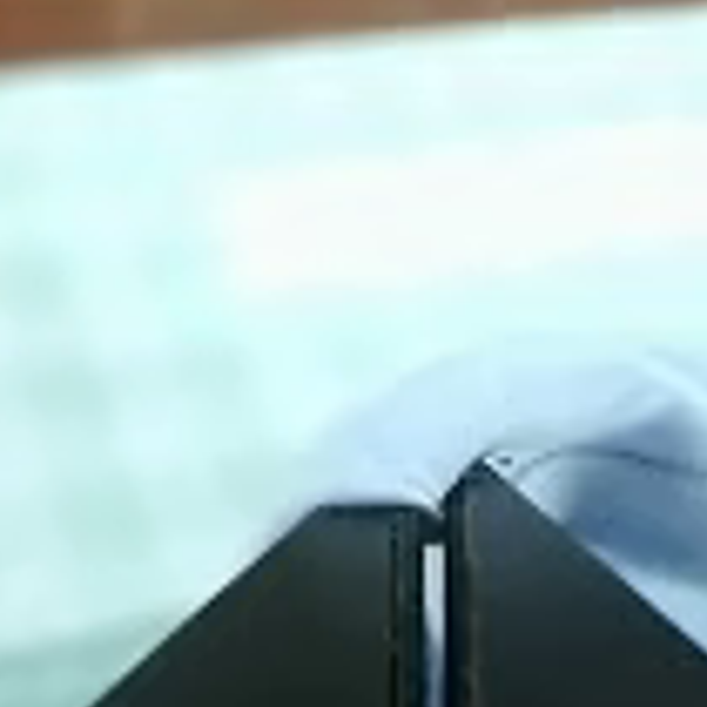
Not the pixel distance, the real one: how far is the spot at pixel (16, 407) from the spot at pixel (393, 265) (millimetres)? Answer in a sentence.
As the crow flies, the spot at pixel (16, 407) to the spot at pixel (393, 265) is 218 mm.
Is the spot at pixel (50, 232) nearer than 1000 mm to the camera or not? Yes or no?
Yes
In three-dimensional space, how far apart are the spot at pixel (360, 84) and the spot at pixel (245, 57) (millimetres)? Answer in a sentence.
The distance separating the spot at pixel (360, 84) and the spot at pixel (245, 57) is roughly 69 mm.
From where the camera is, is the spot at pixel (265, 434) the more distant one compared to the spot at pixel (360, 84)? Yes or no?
No
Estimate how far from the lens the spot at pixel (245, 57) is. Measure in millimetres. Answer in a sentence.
The z-distance from the camera to the spot at pixel (245, 57) is 952 mm.
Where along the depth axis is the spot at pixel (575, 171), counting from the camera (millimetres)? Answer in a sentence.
The spot at pixel (575, 171) sits 947 mm from the camera.
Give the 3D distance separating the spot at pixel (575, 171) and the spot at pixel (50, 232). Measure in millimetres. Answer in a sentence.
The spot at pixel (575, 171) and the spot at pixel (50, 232) are 308 mm apart.
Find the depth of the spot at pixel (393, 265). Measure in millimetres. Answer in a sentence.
Looking through the camera, the spot at pixel (393, 265) is about 875 mm away.
